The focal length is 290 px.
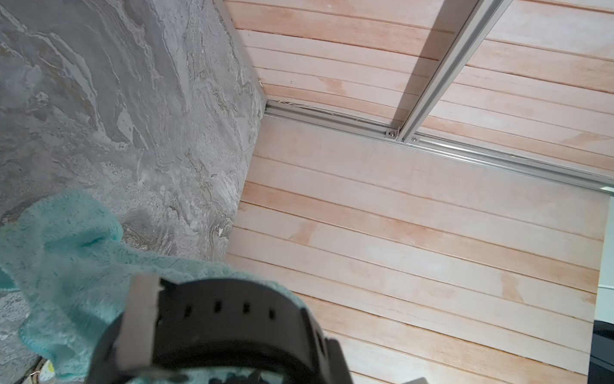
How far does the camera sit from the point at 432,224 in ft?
2.429

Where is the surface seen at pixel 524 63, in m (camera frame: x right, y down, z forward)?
(0.345, -0.191, 0.446)

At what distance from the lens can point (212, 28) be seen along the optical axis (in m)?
0.423

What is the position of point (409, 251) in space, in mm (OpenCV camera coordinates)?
(263, 143, 738)

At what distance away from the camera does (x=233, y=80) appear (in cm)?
52.0

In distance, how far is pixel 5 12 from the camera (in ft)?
0.639

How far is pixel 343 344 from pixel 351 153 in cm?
45.5

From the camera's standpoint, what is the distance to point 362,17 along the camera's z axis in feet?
1.448

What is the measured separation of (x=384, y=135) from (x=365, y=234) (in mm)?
247

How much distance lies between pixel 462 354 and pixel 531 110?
545 millimetres

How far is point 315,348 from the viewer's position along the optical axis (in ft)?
0.258

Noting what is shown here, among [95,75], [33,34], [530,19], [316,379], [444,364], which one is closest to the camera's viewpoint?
[316,379]

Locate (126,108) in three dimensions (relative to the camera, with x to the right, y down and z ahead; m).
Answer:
(-0.187, -0.081, 0.307)

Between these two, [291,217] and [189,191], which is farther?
[291,217]

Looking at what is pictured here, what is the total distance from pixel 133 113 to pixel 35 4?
0.383ft

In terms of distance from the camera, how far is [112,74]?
0.282 metres

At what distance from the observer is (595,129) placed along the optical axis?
0.545 metres

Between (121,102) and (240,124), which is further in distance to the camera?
(240,124)

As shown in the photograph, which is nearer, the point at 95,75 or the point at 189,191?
the point at 95,75

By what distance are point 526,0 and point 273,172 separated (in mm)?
594

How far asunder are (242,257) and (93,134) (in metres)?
0.534

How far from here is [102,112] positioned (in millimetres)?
282

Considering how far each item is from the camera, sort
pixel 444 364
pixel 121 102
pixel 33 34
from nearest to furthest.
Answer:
pixel 33 34 → pixel 121 102 → pixel 444 364
